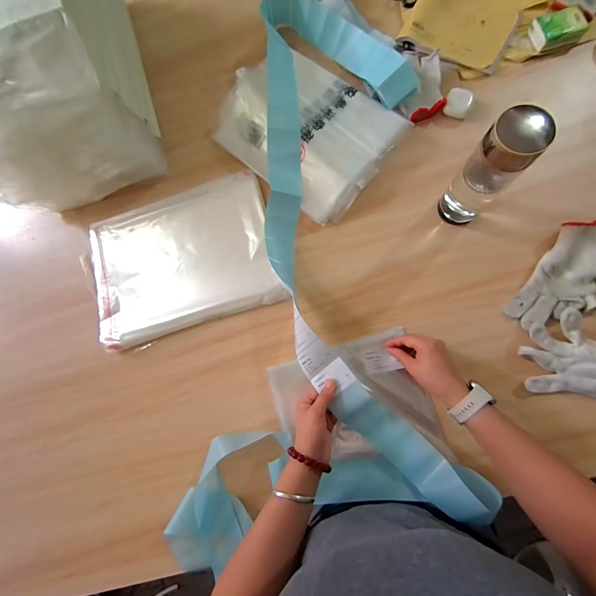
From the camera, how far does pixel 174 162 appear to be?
0.58m

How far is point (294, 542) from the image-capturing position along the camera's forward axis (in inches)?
13.91

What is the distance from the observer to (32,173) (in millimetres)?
508

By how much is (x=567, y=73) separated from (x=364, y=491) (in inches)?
30.92

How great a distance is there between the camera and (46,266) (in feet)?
1.98

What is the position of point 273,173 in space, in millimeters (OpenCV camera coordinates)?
(-43, -216, 504)

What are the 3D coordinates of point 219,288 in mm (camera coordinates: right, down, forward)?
(-146, -18, 537)

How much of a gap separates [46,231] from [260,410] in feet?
1.87

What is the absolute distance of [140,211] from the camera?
0.57 meters

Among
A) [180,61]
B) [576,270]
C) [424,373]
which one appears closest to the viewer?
[424,373]

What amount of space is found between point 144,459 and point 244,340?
27.7 cm

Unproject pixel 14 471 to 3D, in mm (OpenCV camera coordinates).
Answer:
(-534, 327, 547)

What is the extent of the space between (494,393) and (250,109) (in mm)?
654

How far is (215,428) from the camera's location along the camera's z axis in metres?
0.50

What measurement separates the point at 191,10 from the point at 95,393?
2.616ft

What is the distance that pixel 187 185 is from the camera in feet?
1.88

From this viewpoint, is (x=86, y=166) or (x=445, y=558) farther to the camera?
(x=86, y=166)

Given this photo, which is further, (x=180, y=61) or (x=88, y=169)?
(x=180, y=61)

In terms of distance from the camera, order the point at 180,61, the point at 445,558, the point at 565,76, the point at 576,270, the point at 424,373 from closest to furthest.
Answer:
the point at 445,558 < the point at 424,373 < the point at 576,270 < the point at 565,76 < the point at 180,61

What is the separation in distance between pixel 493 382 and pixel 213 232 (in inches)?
21.26

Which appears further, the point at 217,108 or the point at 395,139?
the point at 217,108

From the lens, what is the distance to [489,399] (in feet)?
1.20

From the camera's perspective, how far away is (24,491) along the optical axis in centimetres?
54.1
